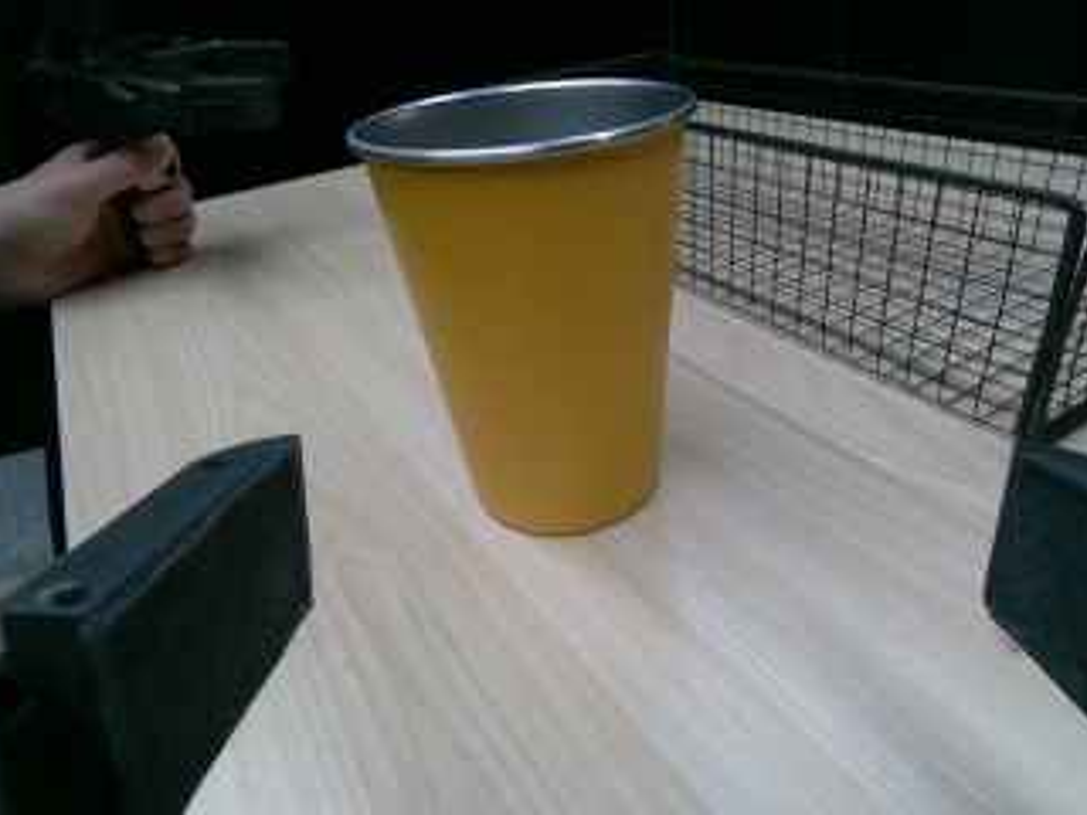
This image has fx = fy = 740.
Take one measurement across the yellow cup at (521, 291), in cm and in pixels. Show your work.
True size ≈ 13.1 cm
Endpoints: (521, 83), (521, 528)
Size in pixels = 528 - 83 = 445 px
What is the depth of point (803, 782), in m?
0.15
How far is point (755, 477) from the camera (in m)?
0.23
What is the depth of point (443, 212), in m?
0.16
